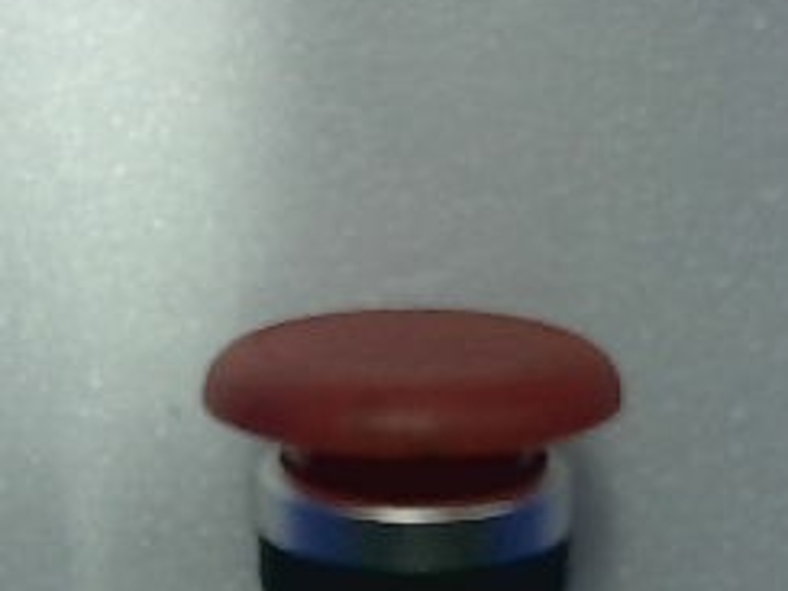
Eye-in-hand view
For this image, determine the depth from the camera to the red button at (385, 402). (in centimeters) Roughly 12.8 centimeters.
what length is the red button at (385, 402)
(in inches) Approximately 1.4 inches.
